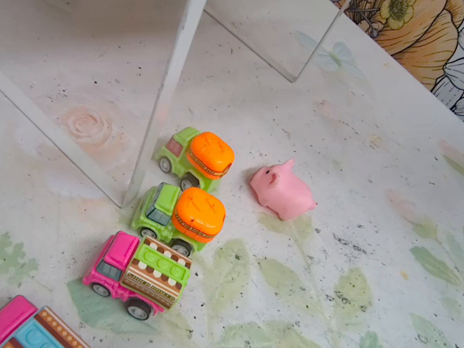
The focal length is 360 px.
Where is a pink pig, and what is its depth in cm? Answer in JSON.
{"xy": [280, 189], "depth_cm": 26.3}
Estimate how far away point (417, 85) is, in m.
0.566
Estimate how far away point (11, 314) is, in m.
0.144
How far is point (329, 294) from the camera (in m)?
0.255
